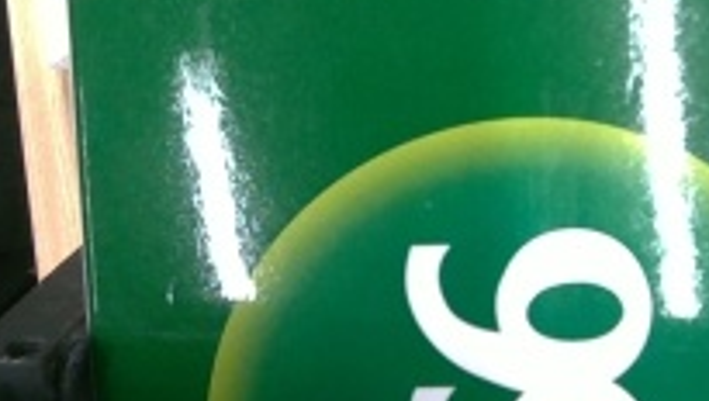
The box at pixel 523,302 is how far from the camera?
65 mm.

The surface at 375,312 is how far from the camera?
66 mm.

The surface at 254,288 is how far from the camera?
68 mm.

The surface at 686,388 is how far from the camera?
64 mm.

The surface at 5,240 is how far from the camera?
286 mm.

The surface at 219,299 is how far from the camera?
69 mm.

